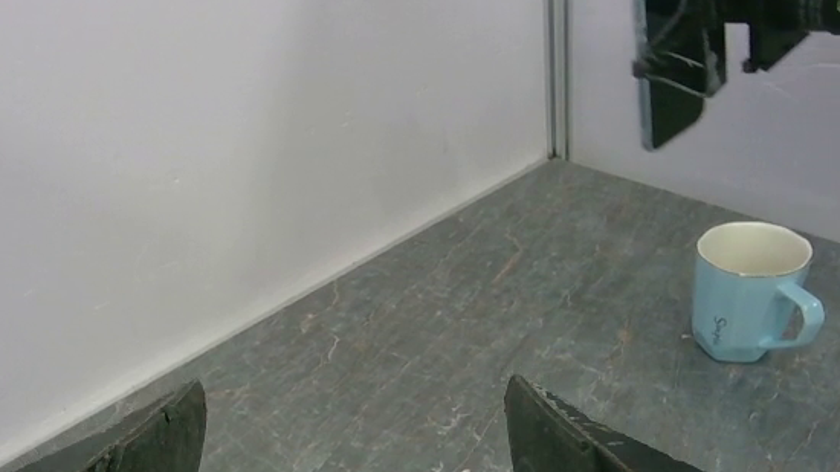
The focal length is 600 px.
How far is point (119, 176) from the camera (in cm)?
63.0
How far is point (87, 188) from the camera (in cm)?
61.8
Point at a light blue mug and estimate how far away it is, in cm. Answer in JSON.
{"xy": [753, 265], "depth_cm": 52.1}
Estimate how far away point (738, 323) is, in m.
0.510
